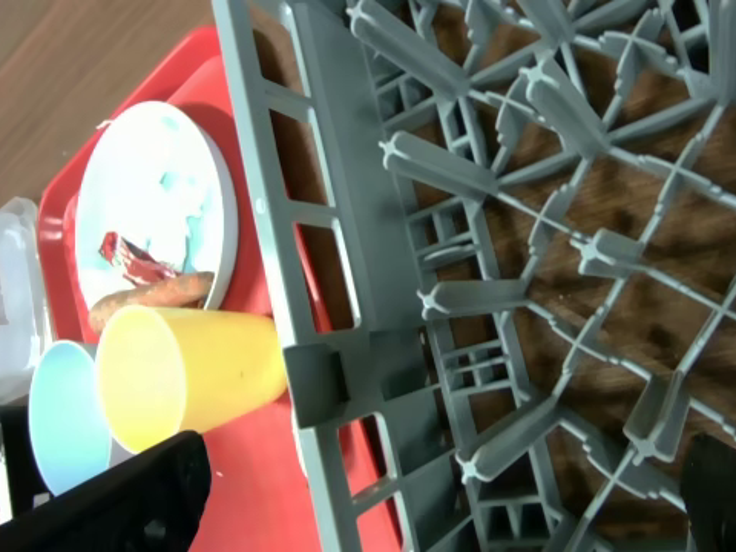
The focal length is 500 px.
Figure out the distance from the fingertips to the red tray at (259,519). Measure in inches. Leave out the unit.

11.3

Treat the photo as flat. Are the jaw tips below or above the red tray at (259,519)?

above

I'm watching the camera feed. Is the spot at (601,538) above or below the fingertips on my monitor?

below

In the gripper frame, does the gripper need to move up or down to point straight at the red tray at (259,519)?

down

